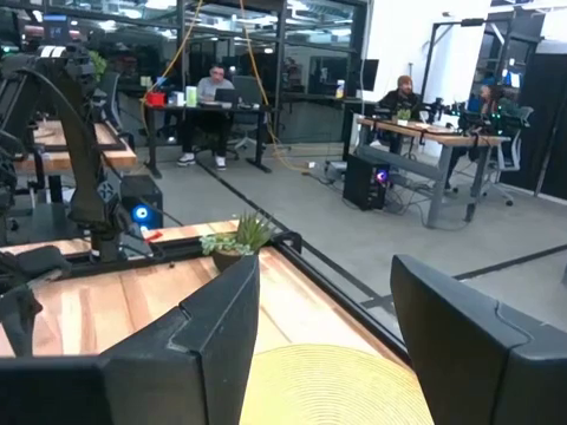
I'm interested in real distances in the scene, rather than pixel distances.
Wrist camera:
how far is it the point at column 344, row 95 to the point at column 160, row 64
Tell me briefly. Roughly 2.21 metres in a straight line.
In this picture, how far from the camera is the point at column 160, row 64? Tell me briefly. 4.59 metres, roughly.
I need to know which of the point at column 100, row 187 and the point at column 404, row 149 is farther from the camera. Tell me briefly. My answer is the point at column 404, row 149.
